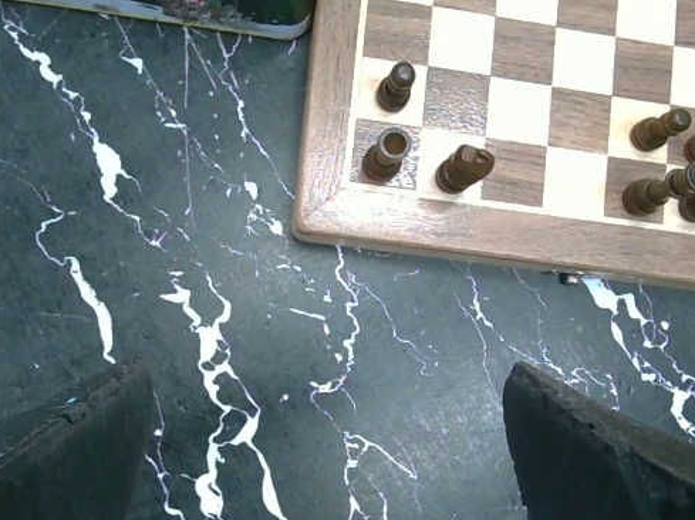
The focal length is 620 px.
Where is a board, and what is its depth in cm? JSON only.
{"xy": [553, 53], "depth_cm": 29.3}
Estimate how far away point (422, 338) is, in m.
0.303
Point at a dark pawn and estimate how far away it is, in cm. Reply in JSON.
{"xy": [654, 131], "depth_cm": 28.3}
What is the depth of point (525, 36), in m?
0.292
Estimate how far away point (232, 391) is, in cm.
29.1
